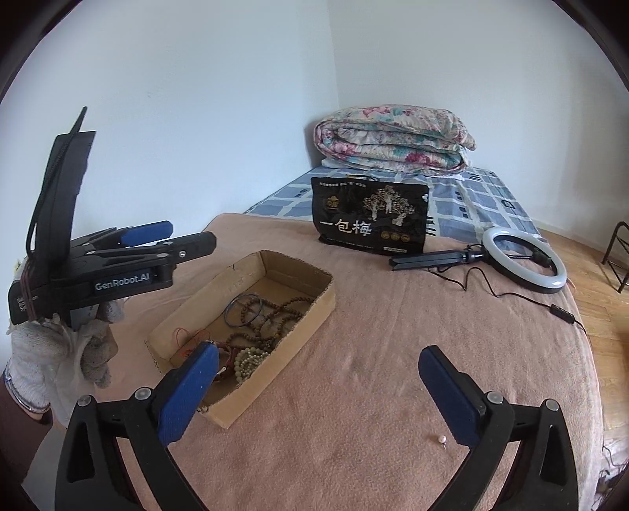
(1) In this image, which is closer: the surface at (x=334, y=352) or the surface at (x=442, y=190)? Use a full sentence.
Solution: Of the surface at (x=334, y=352) and the surface at (x=442, y=190), the camera is closer to the surface at (x=334, y=352).
(2) In this image, which is closer: the surface at (x=254, y=149) or the surface at (x=510, y=351)? Use a full sentence.
Solution: Of the surface at (x=254, y=149) and the surface at (x=510, y=351), the camera is closer to the surface at (x=510, y=351).
(3) In this image, which is closer: the surface at (x=416, y=137) or the surface at (x=206, y=150)? Use a full sentence.
Solution: Of the surface at (x=416, y=137) and the surface at (x=206, y=150), the camera is closer to the surface at (x=206, y=150).
(4) What depth would a depth sensor at the camera report for the surface at (x=366, y=125)? No need to be exact. Tell me briefly.
Solution: The depth of the surface at (x=366, y=125) is 91 cm.
(5) How far apart, point to point, are the surface at (x=254, y=149) and the surface at (x=510, y=351)? No need to be exact. Use a full sentence.
Solution: The actual distance between the surface at (x=254, y=149) and the surface at (x=510, y=351) is close to 90 cm.
